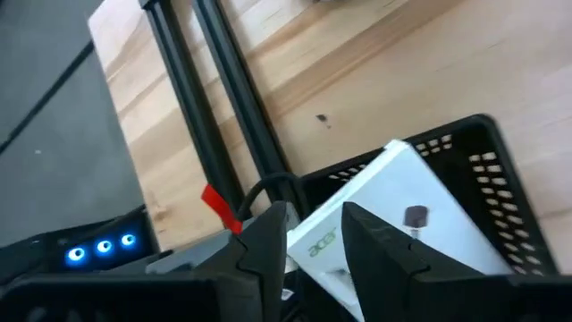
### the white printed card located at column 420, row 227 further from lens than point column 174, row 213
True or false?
False.

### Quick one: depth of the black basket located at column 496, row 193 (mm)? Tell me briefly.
I'd estimate 187 mm.

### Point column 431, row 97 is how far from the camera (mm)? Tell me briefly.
About 223 mm from the camera.

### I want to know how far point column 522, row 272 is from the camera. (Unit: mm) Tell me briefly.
Around 183 mm.

